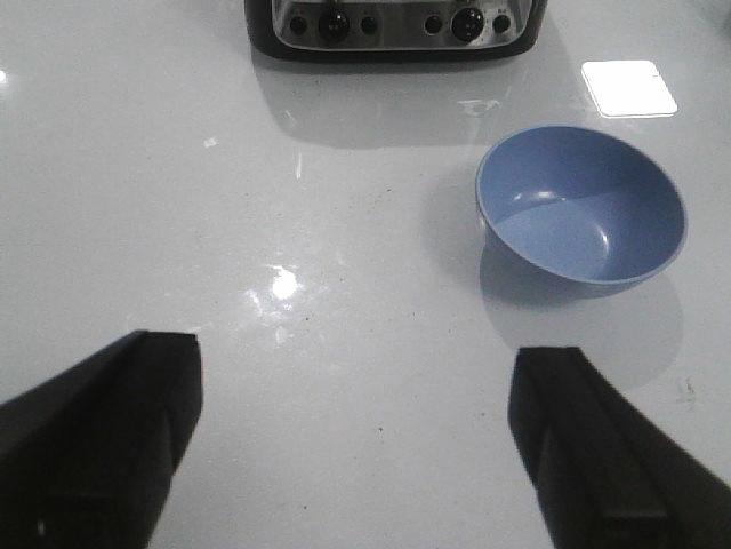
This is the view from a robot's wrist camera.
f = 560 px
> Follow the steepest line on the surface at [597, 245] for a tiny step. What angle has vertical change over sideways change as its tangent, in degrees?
12
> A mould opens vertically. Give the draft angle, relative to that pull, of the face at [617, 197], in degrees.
31
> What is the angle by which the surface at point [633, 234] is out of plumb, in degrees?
28
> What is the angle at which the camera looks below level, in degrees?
58
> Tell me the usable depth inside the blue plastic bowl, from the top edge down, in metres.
0.056
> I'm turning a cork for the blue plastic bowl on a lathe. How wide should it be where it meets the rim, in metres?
0.130
